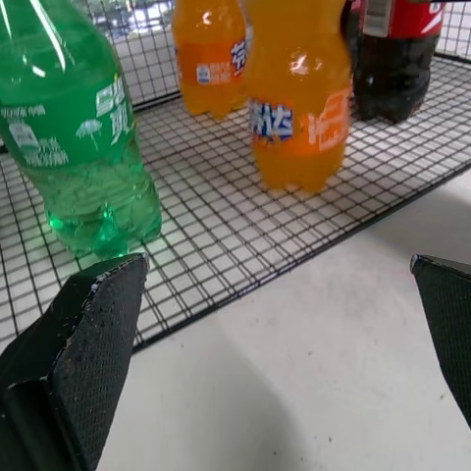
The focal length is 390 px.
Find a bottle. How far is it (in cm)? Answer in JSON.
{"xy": [46, 78], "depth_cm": 15.6}
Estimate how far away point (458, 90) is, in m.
0.355
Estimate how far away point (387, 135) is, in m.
0.306
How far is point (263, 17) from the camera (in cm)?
20.2
